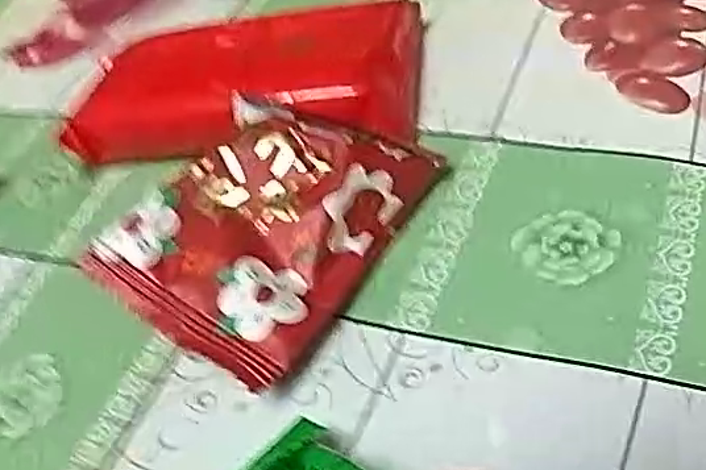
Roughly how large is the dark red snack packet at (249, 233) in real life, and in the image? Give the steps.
Physical size: about 6.0 cm
Edges: (171, 336), (333, 124)
Apparent size = sqrt((333 - 171)^2 + (336 - 124)^2) = 267 px
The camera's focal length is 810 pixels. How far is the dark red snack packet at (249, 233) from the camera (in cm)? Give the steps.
Distance = focal length * physical size / apparent size = 810 * 6.0 / 267 = 18.2 cm
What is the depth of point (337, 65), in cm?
19.8
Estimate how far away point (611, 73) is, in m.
0.19
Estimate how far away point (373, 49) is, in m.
0.20
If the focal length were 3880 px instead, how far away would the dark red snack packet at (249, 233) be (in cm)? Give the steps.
Distance = focal length * physical size / apparent size = 3880 * 6.0 / 267 = 87.2 cm
